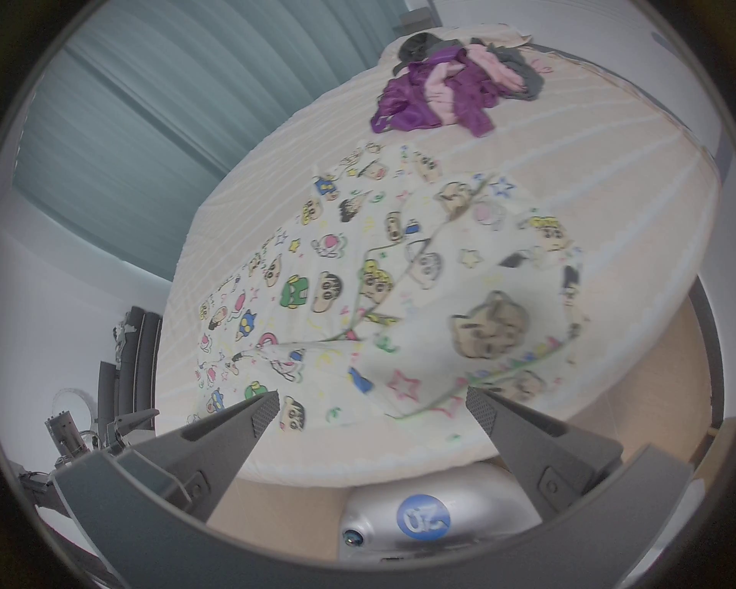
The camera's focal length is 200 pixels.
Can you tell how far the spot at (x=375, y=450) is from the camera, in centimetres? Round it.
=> 15 cm
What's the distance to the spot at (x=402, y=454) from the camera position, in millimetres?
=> 146 mm
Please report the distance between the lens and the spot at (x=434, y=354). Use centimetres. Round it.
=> 14 cm
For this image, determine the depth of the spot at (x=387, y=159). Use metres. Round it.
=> 0.26 m
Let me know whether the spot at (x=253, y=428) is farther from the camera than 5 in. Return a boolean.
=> false
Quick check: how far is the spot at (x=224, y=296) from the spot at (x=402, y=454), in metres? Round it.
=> 0.43 m
